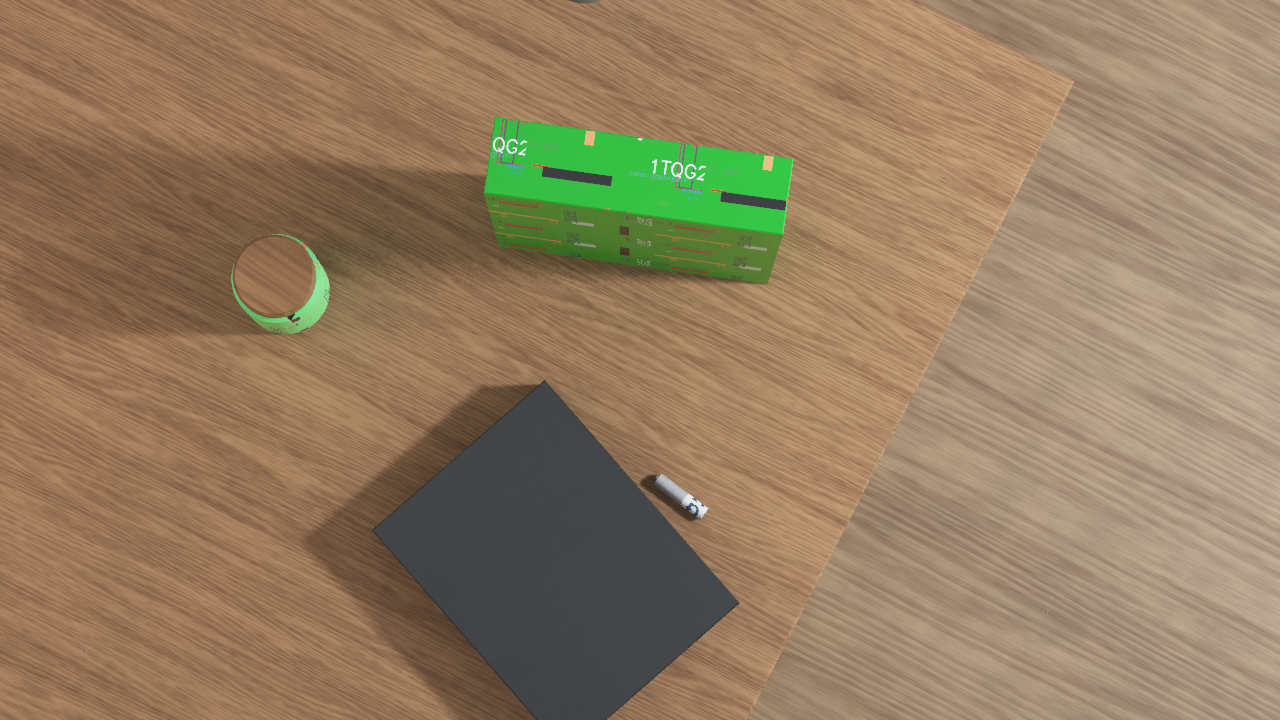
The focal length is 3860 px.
Are the camera and the box located at 555,564 separated by more than 5 feet?
=> yes
camera to point 544,225 distance pls
=> 8.9 feet
The box located at 555,564 is how far from point 332,591?
=> 0.6 feet
From this vantage point, how far off is point 332,591?
=> 9.4 feet
what is distance of the battery located at 680,496 to the camera
=> 9.4 feet
I'd like the distance from the camera to the jar located at 280,283.
=> 9.1 feet
Looking at this photo, what's the depth of point 586,671?
=> 9.2 feet
what depth is point 25,497 at
=> 9.4 feet
